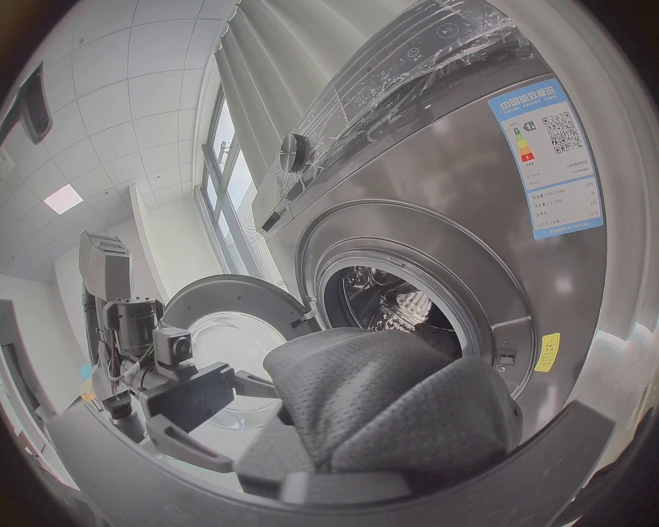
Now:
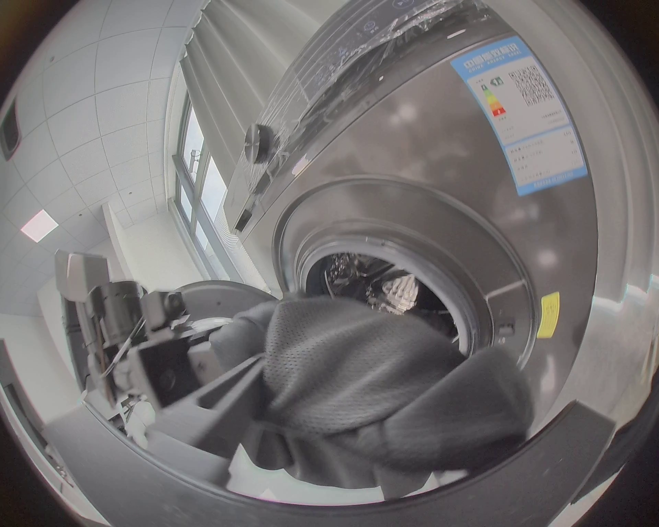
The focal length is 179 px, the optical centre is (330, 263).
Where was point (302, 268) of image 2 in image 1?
[322, 275]
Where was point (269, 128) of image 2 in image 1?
[306, 139]
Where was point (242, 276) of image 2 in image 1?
[259, 269]
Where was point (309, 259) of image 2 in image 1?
[331, 268]
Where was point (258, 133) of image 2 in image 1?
[295, 143]
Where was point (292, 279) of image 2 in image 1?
[311, 280]
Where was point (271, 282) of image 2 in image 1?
[289, 280]
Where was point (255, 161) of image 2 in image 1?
[290, 169]
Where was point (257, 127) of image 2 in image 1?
[294, 136]
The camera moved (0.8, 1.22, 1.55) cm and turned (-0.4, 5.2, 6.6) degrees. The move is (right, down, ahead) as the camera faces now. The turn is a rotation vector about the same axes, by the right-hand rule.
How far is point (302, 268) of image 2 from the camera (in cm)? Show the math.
Same point in image 1: (322, 275)
Lens distortion: small
Corrected for the turn = (322, 275) rotated by (0.4, -5.2, -6.6) degrees = (307, 276)
Disparity in y = 276 - 268 = 8 px, too small to triangulate
Depth by eye ~ 31.2 cm
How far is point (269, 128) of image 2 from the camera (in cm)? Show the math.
Same point in image 1: (306, 139)
Lens distortion: too large to triangulate
Depth by eye ~ 19.0 cm
